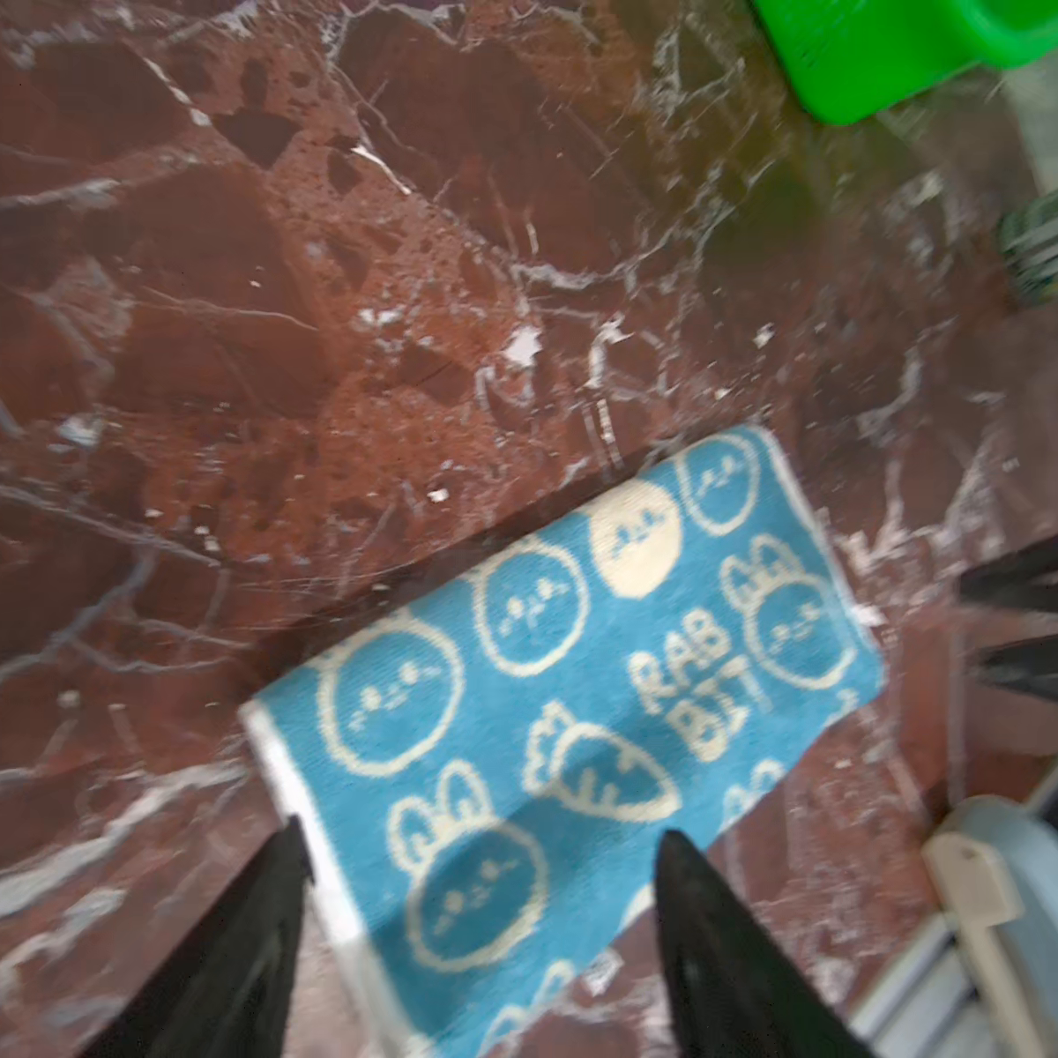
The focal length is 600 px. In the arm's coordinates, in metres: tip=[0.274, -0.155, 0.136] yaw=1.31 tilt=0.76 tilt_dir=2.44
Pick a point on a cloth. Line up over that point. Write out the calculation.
Cloth: at (601, 692)
Spot straight below the gripper: (346, 763)
Offset right in the image ≈ 0.105 m
Offset up in the image ≈ 0.018 m
Image right, in the arm's axes = (cos(yaw), sin(yaw)) = (cos(1.31), sin(1.31)) = (0.258, 0.966)
Image up, in the arm's axes = (-sin(yaw), cos(yaw)) = (-0.966, 0.258)
Move = offset right × image right + offset up × image up = 0.105 × (0.258, 0.966) + 0.018 × (-0.966, 0.258) = (0.010, 0.106) m
Goal = tip + move = (0.274, -0.155) + (0.010, 0.106) = (0.284, -0.049) m
Distance to move = √(0.010² + 0.106²) = 0.106 m
Lined up to begin with (within 0.02 m)? 0.106 ≥ 0.02, so no
